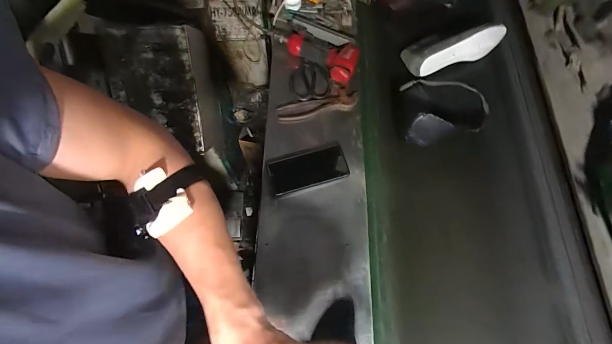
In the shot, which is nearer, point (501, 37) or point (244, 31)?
point (501, 37)

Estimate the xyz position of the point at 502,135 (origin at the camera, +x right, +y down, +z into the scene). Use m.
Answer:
(0.539, -0.099, 0.846)

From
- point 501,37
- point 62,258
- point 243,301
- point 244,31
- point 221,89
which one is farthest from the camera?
point 221,89

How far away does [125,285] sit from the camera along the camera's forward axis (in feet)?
1.008

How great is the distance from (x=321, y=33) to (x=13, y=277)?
32.57 inches

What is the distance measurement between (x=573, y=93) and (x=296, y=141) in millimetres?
744

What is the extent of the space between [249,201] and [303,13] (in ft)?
2.951

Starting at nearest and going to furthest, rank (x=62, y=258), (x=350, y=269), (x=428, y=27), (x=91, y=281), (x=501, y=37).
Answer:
(x=62, y=258)
(x=91, y=281)
(x=350, y=269)
(x=501, y=37)
(x=428, y=27)

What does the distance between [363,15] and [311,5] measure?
0.213 metres

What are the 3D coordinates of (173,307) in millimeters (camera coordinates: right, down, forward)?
(-186, 191, 436)

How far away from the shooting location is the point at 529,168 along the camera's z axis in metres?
0.811

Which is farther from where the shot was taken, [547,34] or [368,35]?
[368,35]

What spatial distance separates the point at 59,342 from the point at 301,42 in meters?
0.806

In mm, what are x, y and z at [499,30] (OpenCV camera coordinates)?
(509, -372, 812)

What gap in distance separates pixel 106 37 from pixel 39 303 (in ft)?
2.733

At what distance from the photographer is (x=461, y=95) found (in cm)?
81.3

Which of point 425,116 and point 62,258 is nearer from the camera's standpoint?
point 62,258

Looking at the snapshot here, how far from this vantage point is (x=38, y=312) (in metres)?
0.210

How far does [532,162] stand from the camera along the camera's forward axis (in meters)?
0.806

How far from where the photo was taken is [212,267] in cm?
31.8

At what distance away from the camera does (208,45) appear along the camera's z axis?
123.7 cm

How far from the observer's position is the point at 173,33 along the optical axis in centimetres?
87.3

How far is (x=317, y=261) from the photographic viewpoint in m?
0.613
